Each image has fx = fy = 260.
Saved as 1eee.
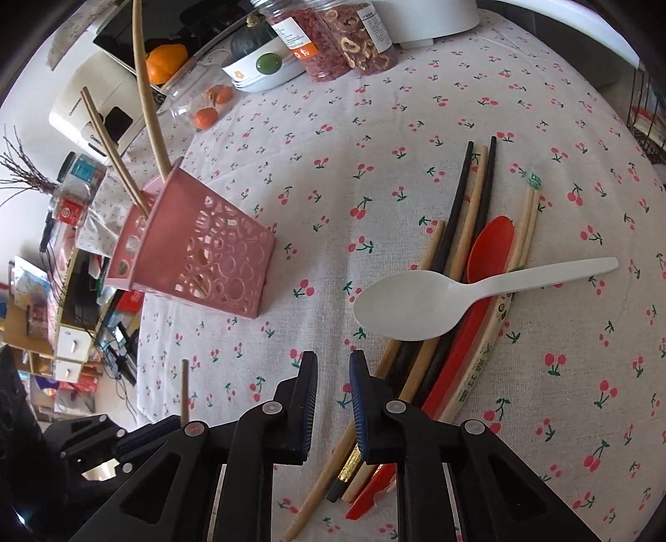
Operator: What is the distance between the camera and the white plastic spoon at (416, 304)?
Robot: Estimated at 120 mm.
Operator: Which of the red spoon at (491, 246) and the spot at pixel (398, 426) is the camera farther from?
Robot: The red spoon at (491, 246) sits farther back.
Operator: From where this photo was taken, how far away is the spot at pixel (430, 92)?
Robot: I'd estimate 165 mm.
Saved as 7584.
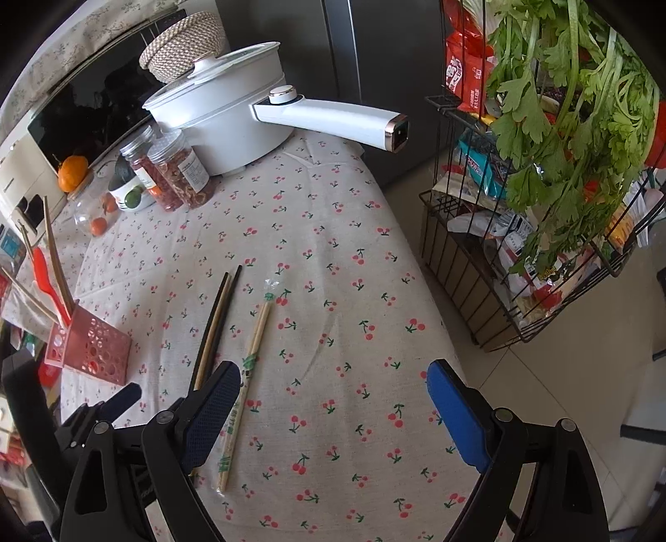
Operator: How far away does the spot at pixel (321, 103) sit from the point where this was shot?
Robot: 234 mm from the camera.
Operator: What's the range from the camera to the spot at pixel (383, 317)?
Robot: It's 221 mm away.
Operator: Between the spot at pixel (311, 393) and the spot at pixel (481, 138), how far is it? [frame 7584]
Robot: Somewhere around 325 mm.
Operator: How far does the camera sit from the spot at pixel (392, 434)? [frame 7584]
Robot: 174 mm or so.
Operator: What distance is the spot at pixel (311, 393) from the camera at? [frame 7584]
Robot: That's 202 mm.
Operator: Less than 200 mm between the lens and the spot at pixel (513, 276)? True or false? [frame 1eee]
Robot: True.
